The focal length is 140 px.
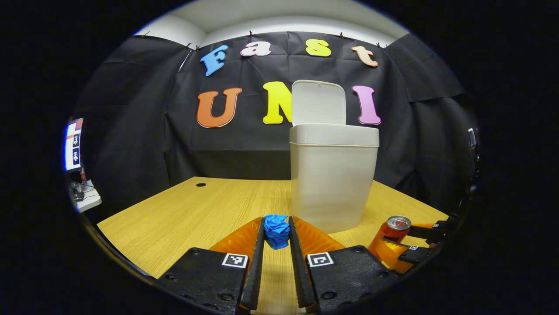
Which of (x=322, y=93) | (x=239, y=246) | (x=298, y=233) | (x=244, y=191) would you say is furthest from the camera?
(x=244, y=191)

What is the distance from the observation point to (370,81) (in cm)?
63.7

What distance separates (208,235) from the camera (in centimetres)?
26.3

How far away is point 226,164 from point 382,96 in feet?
3.56

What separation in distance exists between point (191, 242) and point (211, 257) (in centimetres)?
27.1

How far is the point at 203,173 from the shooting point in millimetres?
754

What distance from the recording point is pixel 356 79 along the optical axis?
66.3 centimetres

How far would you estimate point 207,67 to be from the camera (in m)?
0.70

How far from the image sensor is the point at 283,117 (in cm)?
72.8

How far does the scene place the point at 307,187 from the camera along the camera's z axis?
0.26 meters

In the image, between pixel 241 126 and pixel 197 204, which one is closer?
pixel 197 204

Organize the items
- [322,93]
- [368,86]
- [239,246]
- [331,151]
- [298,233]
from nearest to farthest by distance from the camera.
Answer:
[239,246] < [298,233] < [331,151] < [322,93] < [368,86]

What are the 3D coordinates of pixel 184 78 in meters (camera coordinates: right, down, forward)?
(-0.698, -0.697, 0.688)

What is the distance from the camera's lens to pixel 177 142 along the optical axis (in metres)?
0.72

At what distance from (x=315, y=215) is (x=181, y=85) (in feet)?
3.84

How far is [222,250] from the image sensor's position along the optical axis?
0.07 metres

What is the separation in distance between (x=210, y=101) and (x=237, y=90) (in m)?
0.19

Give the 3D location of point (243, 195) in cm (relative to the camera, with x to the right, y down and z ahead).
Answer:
(-13.2, 15.4, 52.0)

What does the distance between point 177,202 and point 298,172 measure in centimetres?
44.5

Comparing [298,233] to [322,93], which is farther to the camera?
[322,93]

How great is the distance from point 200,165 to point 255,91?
23.46 inches

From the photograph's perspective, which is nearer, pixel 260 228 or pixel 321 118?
pixel 260 228

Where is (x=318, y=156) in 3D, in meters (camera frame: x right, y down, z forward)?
(0.073, -0.009, 0.243)
